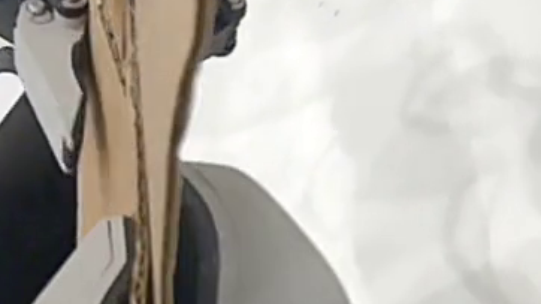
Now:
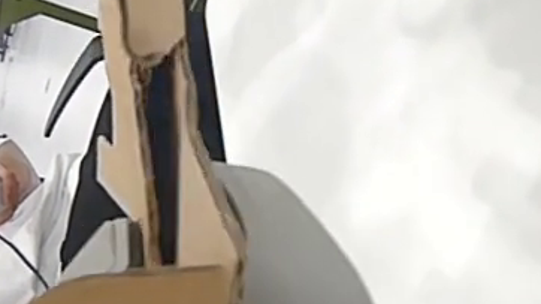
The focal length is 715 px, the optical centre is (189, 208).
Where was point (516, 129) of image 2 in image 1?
[387, 294]
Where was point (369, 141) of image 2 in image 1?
hidden
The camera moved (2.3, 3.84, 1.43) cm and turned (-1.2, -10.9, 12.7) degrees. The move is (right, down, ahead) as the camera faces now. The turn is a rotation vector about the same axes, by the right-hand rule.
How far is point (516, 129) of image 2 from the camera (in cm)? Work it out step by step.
In image 1: (387, 294)
Lens distortion: small
With the camera's turn undone = (387, 294) rotated by (1.2, 10.9, -12.7) degrees = (556, 220)
Parallax in y = 220 − 129 = 91 px
Pixels from centre = 220 − 208 = 12 px
Depth = (focal length × move down − pixels from centre × move ahead) ÷ parallax = (715 × 3.84 − 12 × 1.43) ÷ 91 = (2745.6 − 17.16) ÷ 91 = 2728.44 ÷ 91 = 30.0 cm
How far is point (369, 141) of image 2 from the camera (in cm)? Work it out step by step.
In image 1: hidden, so can't triangulate
Depth by eye ≈ 39.9 cm
